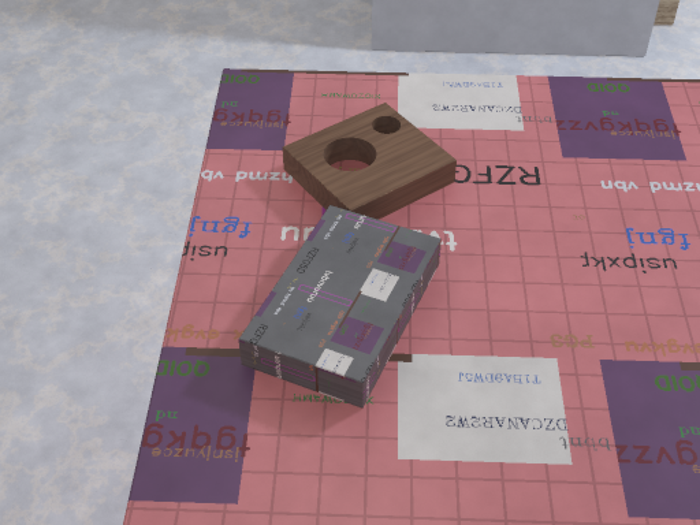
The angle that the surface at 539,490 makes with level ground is 0°.
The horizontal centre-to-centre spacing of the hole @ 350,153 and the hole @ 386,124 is 5.7 cm.
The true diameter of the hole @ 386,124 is 2.8 cm.
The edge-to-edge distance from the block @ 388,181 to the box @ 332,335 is 0.5 cm.
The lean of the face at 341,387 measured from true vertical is 0°.
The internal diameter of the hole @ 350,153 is 5.0 cm.
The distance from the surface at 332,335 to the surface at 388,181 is 19.6 cm.
